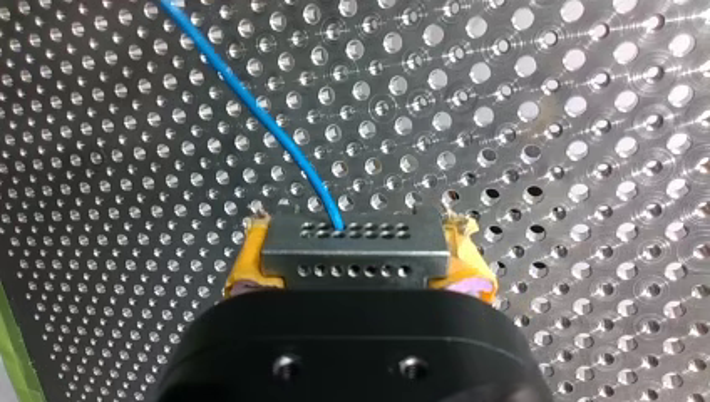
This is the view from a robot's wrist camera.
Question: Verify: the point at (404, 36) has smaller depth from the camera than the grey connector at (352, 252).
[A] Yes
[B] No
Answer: B

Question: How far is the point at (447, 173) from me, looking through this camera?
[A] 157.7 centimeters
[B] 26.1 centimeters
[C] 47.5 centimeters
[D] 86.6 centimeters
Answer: B

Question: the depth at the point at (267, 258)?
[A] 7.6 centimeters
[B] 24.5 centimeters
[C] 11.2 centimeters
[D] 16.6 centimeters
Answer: C

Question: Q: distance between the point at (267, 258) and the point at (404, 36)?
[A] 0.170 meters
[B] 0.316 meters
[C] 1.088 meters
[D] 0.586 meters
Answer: A

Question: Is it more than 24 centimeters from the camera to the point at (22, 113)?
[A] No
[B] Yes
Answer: B

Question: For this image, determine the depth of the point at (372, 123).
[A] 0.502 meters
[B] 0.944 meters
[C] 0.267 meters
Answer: C

